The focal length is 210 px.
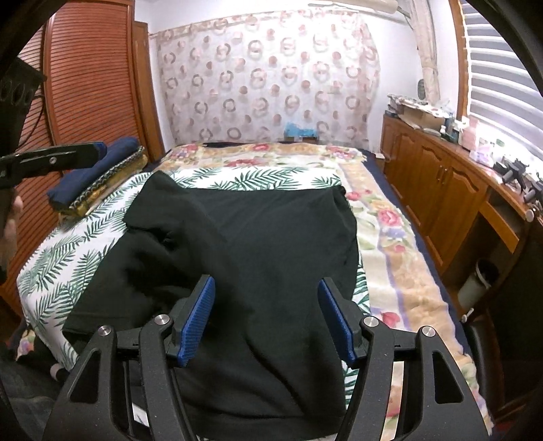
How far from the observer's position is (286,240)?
0.784ft

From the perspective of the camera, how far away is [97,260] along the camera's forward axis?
0.25m

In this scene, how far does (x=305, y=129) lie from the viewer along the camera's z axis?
73.78 inches

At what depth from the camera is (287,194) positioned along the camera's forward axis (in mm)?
322

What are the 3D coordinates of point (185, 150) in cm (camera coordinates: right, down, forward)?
(-59.6, -55.9, 140.9)

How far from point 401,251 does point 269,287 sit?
22.01 inches

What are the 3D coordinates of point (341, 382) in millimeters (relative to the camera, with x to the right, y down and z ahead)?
(52, 107, 106)

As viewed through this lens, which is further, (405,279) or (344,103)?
(344,103)

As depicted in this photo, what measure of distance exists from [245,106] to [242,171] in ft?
5.85

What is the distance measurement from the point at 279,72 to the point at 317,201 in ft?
6.36

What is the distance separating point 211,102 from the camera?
184.1 cm

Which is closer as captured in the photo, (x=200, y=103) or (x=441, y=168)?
(x=441, y=168)

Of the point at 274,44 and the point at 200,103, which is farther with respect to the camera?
the point at 200,103

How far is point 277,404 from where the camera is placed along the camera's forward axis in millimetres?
102

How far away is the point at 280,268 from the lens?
207 mm

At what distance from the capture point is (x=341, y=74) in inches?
58.60

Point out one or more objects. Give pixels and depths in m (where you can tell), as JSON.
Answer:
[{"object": "floral blanket", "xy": [390, 237], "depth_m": 0.618}, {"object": "louvred wardrobe", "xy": [88, 85]}, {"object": "black garment", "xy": [258, 237], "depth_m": 0.246}, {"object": "bin", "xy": [479, 282]}, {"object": "palm-leaf sheet", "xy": [85, 244]}]

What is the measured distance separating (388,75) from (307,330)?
2.31 meters
